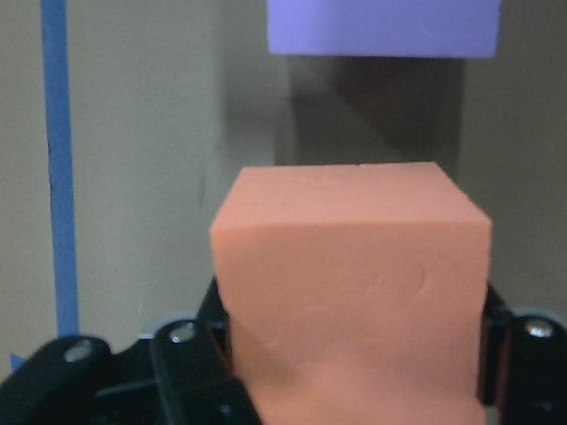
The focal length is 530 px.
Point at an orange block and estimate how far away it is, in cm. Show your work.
Location: (352, 267)
Opposite edges: (220, 293), (485, 293)
Span in the image = 485 - 220 = 265 px
Real span ≈ 6.0 cm
Distance = focal length * real span / span in the image = 530 * 6.0 / 265 = 12.0 cm
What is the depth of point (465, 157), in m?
0.20
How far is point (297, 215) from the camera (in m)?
0.12
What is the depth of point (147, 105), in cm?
20.6
